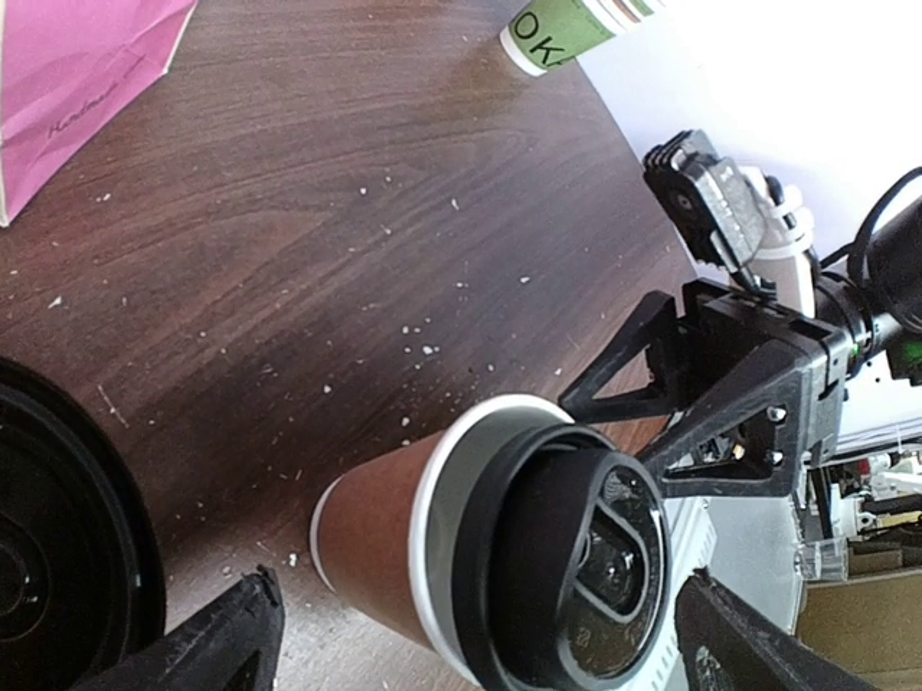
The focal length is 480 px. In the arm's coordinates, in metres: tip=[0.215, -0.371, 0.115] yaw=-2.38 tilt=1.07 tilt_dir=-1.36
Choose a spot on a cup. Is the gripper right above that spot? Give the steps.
Cup: pixel (385, 521)
Where the gripper would land: (433, 601)
Offset right in the image: about -0.002 m
Offset up in the image: about 0.020 m
Image right, in the arm's axes = (cos(yaw), sin(yaw)) = (cos(-2.38), sin(-2.38)) = (-0.724, -0.690)
Image up, in the arm's axes = (-sin(yaw), cos(yaw)) = (0.690, -0.724)
Move = offset right * image right + offset up * image up = -0.002 * (-0.724, -0.690) + 0.020 * (0.690, -0.724) = (0.015, -0.013) m
New position = tip + move = (0.215, -0.371) + (0.015, -0.013) = (0.230, -0.384) m
Length of the move = sqrt(0.015^2 + (-0.013)^2) = 0.01985 m
Lined up (within 0.02 m)? 0.01985 < 0.02, so yes
